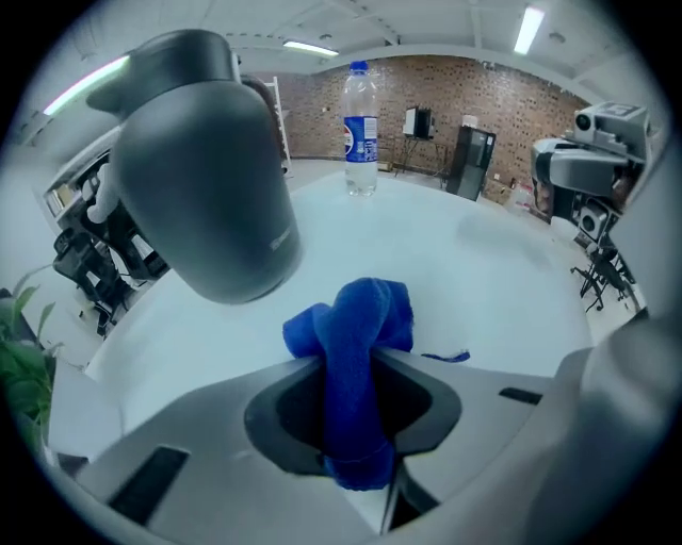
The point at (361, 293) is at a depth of 108 millimetres.
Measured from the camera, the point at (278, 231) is 125 millimetres away.
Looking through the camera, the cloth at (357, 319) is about 99 millimetres away.
